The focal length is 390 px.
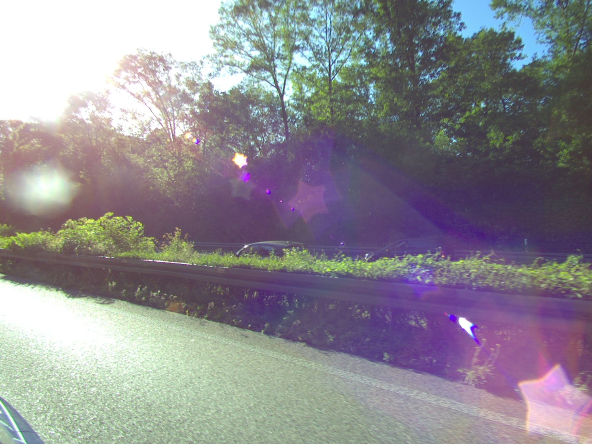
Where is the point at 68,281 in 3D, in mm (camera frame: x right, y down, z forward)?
(-6306, 1603, 11123)

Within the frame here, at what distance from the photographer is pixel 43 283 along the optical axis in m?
11.0

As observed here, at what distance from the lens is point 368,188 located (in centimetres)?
2870

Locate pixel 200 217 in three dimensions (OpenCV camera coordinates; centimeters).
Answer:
(-874, -40, 3606)

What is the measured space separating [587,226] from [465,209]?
19.3ft

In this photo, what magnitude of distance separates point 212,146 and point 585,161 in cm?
4178

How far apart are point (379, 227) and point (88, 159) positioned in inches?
1908

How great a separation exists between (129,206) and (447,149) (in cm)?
3583

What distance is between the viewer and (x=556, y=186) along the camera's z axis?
1742 centimetres

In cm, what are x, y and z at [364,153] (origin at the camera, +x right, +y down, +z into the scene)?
(450, -439, 2518)

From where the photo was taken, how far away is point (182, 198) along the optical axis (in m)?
35.2

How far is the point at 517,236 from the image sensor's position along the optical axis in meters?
18.8

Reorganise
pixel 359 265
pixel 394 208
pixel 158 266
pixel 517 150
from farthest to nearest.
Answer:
pixel 394 208 → pixel 517 150 → pixel 158 266 → pixel 359 265

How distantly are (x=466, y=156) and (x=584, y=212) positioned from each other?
6866 mm

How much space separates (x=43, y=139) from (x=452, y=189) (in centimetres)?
5507

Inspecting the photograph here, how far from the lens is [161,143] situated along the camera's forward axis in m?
47.5

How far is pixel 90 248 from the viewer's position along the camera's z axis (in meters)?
10.5

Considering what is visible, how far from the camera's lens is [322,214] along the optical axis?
88.5ft

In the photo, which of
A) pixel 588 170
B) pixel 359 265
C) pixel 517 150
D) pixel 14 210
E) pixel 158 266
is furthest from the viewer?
pixel 14 210

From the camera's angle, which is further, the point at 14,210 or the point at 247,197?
the point at 14,210

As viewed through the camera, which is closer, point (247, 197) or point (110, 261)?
point (110, 261)

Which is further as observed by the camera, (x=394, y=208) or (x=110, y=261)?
(x=394, y=208)

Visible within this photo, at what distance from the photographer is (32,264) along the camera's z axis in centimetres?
1487
